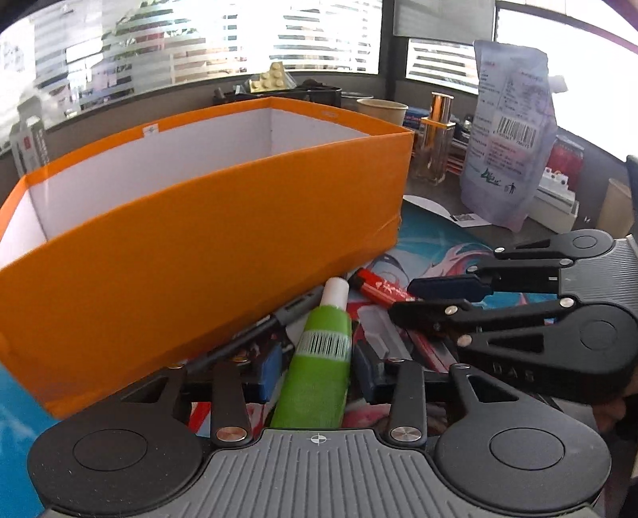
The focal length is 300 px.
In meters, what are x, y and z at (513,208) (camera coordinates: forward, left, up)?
(0.275, -0.215, 0.075)

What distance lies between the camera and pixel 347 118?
0.756ft

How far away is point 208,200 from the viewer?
0.379 feet

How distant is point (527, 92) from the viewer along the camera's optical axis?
8.10 inches

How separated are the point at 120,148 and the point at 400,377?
0.29 m

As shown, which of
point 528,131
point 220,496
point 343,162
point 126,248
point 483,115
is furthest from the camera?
point 483,115

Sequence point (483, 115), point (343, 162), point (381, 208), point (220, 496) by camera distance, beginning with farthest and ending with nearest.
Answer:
point (483, 115), point (381, 208), point (343, 162), point (220, 496)

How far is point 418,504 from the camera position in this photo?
1.56 inches

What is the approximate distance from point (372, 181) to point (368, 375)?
124mm

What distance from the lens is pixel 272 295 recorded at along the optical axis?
0.17 meters

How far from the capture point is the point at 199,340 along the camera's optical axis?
152 millimetres

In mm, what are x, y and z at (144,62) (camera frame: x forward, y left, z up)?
(288, 253, 306)

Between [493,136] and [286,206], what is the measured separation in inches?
10.33

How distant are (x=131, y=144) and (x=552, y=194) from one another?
1.567 feet

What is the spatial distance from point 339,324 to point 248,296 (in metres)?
0.05

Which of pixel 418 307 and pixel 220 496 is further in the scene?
pixel 418 307

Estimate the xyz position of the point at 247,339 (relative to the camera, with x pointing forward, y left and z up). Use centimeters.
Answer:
(16.6, 4.2, -3.7)

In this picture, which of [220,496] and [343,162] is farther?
[343,162]

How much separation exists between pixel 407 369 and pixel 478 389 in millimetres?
25

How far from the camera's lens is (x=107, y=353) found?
0.376ft

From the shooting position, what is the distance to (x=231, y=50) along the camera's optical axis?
35.7cm

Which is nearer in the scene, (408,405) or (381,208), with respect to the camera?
(408,405)

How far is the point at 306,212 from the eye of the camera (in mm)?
155
